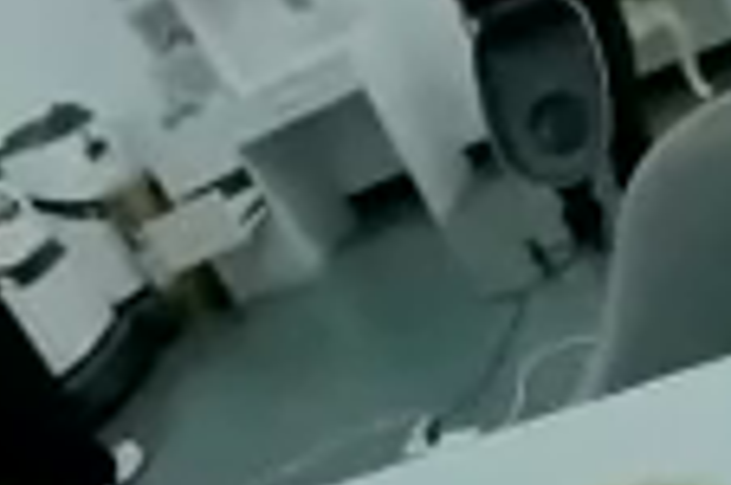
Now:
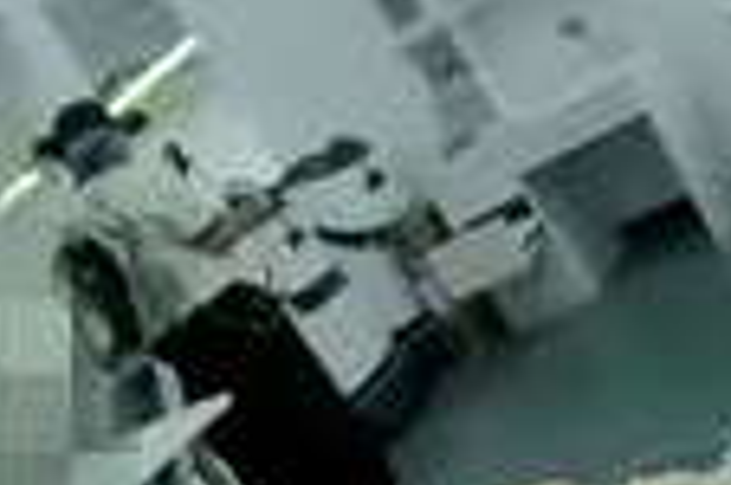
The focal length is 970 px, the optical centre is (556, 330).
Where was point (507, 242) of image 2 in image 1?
[228, 214]
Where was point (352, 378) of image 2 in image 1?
[66, 354]
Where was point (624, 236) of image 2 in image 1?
[349, 207]
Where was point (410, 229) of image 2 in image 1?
[131, 200]
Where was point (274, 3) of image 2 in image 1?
out of view
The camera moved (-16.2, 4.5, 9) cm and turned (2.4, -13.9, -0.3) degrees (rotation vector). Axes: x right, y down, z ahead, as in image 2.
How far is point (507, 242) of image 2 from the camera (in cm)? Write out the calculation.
Match in image 1: (228, 214)
Lens distortion: too large to triangulate
Depth by eye: about 360.5 cm
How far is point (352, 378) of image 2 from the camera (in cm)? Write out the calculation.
Match in image 1: (66, 354)
Lens distortion: too large to triangulate
Depth by eye: about 375.1 cm
